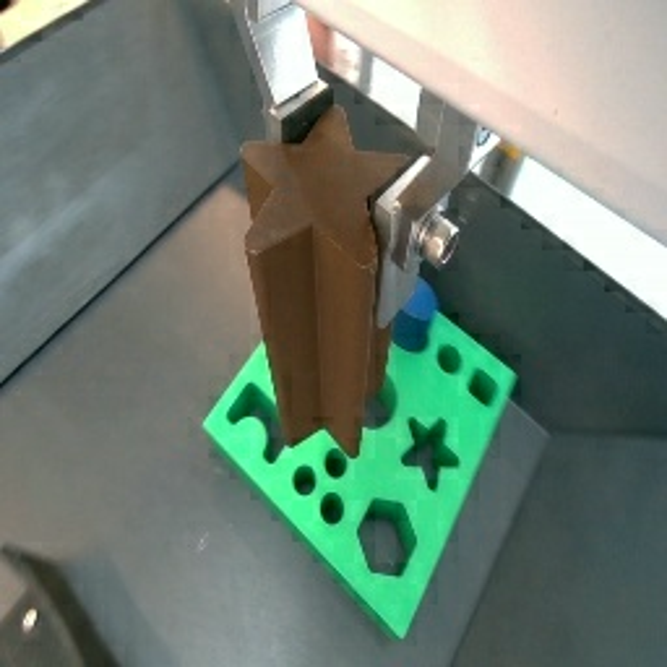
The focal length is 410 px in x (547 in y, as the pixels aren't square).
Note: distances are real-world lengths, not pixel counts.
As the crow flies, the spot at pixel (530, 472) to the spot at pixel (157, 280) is 47 centimetres.
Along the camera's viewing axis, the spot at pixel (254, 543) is 40 centimetres out.
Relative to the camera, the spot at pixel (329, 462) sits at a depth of 40 centimetres.
